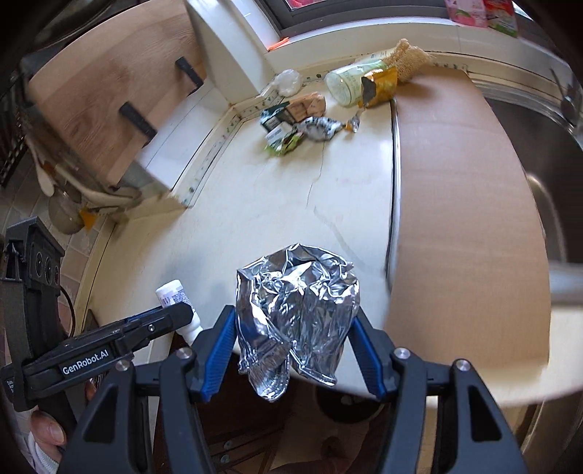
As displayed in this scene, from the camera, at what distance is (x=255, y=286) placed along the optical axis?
112mm

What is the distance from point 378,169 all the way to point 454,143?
10.6cm

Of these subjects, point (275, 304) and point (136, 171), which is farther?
point (136, 171)

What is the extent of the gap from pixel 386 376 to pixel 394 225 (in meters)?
0.154

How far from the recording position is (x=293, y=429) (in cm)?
75.3

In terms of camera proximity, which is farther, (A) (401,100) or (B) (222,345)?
(A) (401,100)

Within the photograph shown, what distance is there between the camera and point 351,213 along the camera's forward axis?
8.79 inches

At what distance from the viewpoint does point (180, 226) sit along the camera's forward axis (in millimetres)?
362

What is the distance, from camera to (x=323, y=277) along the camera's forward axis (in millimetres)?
114

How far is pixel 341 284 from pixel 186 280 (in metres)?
0.257

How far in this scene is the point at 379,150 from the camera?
0.242m

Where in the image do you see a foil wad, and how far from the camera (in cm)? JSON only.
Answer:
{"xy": [295, 303], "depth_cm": 10.5}

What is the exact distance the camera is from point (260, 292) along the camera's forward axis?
0.361ft

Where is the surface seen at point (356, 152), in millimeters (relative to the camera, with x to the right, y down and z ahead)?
(81, -124, 257)

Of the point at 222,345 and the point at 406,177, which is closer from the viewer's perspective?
the point at 222,345

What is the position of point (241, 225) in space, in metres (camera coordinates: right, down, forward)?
(-0.066, -0.033, 0.288)

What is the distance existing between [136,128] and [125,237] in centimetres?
38.3

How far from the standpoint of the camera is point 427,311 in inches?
5.72
